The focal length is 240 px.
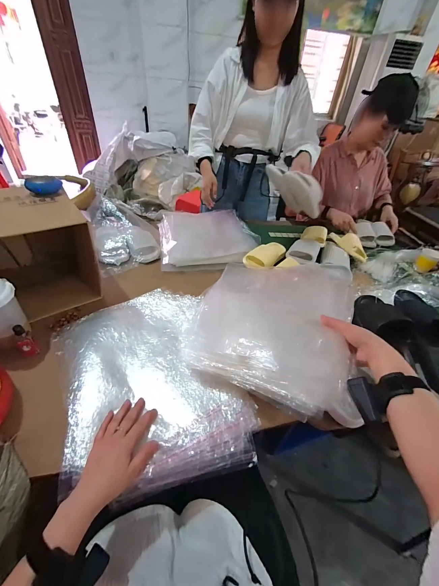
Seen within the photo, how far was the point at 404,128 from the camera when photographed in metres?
1.088

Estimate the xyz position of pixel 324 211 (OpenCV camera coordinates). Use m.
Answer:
(0.570, -0.445, 1.332)

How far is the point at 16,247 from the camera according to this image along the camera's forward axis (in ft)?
2.485

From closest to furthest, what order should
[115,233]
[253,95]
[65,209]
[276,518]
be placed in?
[276,518] < [65,209] < [115,233] < [253,95]

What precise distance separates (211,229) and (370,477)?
1.201 meters

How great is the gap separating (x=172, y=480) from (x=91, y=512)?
0.133m

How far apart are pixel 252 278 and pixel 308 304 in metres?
0.179

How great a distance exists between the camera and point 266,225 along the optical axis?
1.284 m

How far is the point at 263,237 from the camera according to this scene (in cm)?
115.3

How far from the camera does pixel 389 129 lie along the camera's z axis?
1.140 meters

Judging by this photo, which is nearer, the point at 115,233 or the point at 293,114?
the point at 115,233

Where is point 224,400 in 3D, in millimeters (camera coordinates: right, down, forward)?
(10, 227, 515)

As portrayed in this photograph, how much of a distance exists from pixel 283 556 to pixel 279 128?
54.93 inches

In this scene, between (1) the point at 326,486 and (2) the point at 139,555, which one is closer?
(2) the point at 139,555

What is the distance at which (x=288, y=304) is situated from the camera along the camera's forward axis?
1.939 ft

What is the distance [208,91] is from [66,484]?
4.376 feet

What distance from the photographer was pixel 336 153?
126.9 centimetres

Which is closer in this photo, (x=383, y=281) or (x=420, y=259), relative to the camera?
(x=383, y=281)

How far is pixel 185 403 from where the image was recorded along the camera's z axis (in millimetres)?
511

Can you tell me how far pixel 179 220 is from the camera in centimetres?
111.6

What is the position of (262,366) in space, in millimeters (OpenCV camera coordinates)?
(80, 136, 457)

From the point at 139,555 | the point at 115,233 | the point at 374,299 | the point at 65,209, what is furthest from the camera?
the point at 115,233

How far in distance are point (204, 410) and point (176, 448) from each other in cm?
8.3
